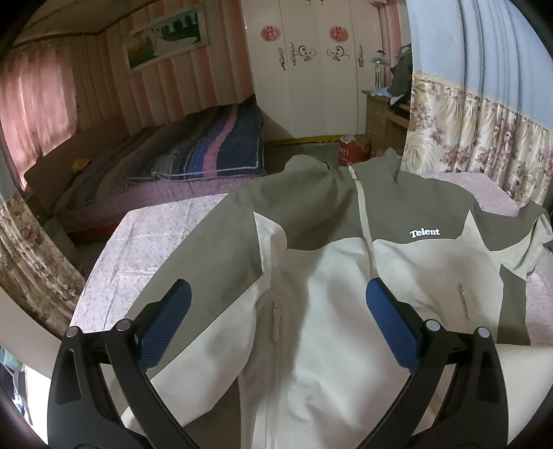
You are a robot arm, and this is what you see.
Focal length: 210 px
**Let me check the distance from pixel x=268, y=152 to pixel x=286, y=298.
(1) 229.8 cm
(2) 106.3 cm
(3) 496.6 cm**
1

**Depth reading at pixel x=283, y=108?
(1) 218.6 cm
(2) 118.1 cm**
1

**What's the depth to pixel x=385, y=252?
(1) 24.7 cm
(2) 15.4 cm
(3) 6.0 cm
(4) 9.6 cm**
1

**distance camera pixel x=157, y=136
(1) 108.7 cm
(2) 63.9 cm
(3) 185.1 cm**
3

